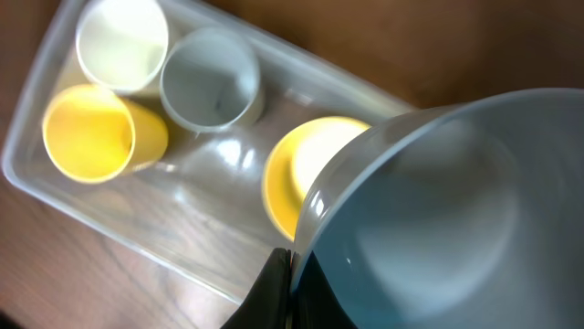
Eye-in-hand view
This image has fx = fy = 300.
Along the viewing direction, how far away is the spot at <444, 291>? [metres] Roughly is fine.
0.13 metres.
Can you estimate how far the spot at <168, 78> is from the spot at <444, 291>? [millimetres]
226 millimetres.
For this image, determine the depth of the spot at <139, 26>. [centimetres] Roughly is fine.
22 centimetres.
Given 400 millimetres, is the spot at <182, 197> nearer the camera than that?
Yes.
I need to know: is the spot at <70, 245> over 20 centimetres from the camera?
Yes.
